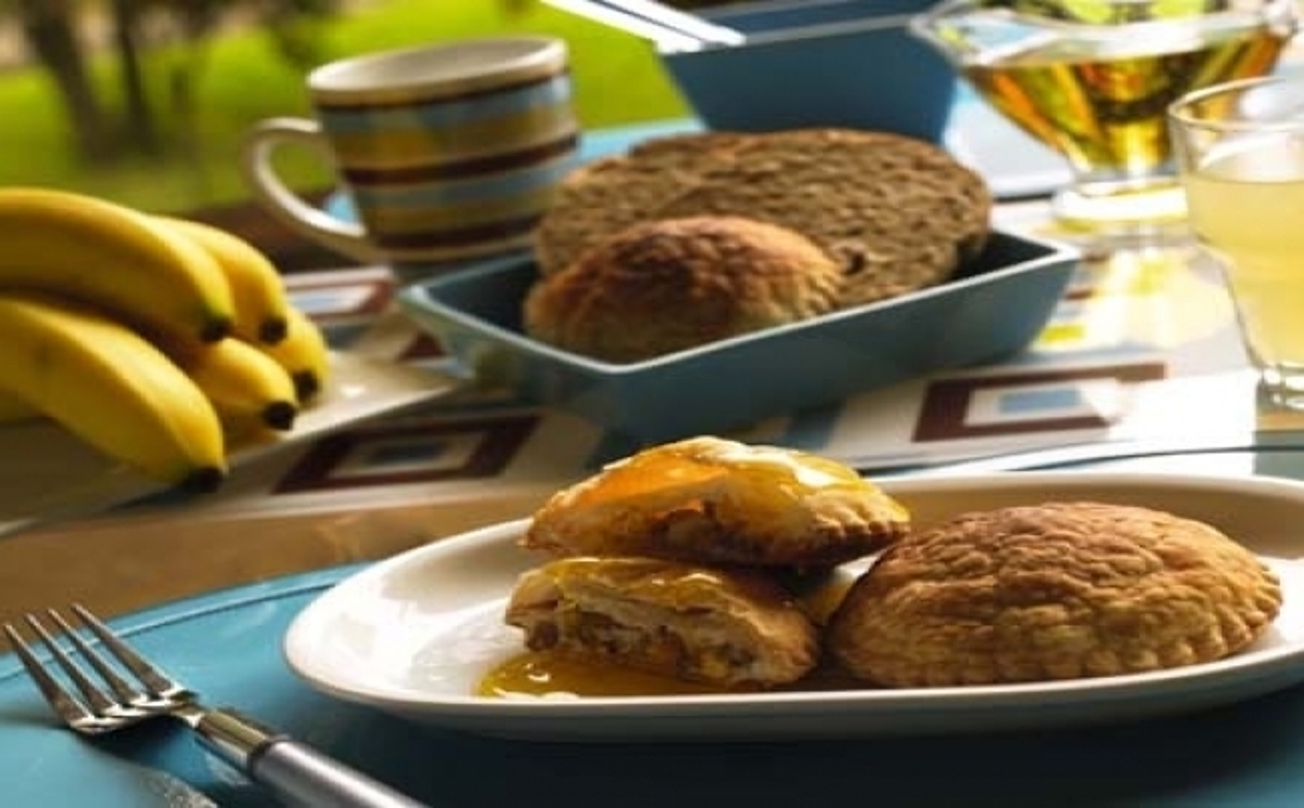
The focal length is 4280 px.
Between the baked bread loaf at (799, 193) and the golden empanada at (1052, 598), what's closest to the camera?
The golden empanada

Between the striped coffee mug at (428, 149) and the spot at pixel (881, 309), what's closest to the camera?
The spot at pixel (881, 309)

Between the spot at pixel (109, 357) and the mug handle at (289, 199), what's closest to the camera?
The spot at pixel (109, 357)

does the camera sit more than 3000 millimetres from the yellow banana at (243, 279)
No

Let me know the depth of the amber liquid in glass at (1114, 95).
Approx. 149.2 centimetres

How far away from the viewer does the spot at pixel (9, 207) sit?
Approx. 140.4 centimetres

